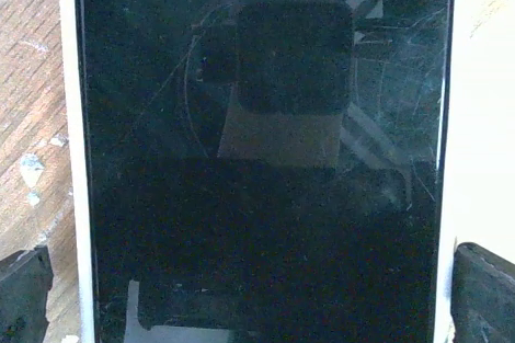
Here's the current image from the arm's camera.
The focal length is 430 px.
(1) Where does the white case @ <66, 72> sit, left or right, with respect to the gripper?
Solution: Left
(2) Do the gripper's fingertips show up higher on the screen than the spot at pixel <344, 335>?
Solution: Yes
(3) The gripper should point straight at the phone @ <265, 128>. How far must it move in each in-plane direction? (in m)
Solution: 0.00 meters to the right, 0.03 meters up
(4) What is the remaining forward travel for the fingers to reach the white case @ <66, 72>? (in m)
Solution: Approx. 0.01 meters
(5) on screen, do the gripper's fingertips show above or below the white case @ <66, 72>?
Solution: Below
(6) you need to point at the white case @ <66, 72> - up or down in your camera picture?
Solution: Up
